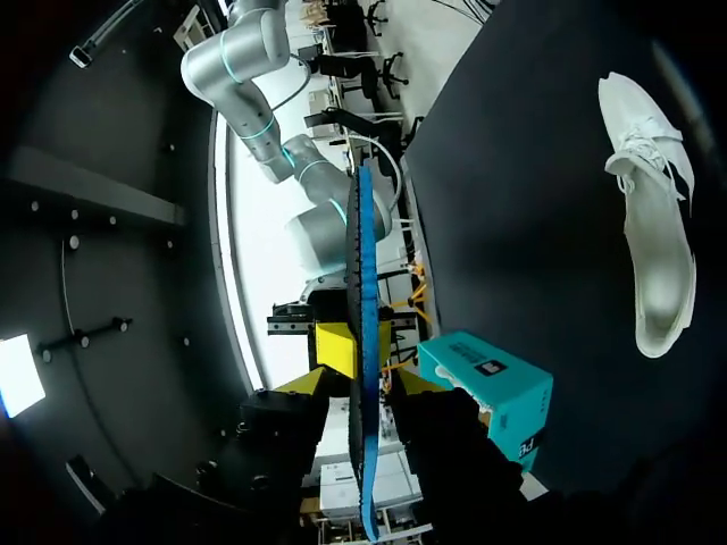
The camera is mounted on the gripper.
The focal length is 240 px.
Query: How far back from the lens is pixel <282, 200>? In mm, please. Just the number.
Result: 3038
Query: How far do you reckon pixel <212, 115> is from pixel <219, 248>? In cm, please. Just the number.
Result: 215.0
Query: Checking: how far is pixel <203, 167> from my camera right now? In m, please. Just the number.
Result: 2.568
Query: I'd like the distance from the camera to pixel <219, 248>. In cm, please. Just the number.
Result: 271.2
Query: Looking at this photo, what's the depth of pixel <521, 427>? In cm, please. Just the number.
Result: 30.5
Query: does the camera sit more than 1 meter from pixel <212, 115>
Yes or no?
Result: yes
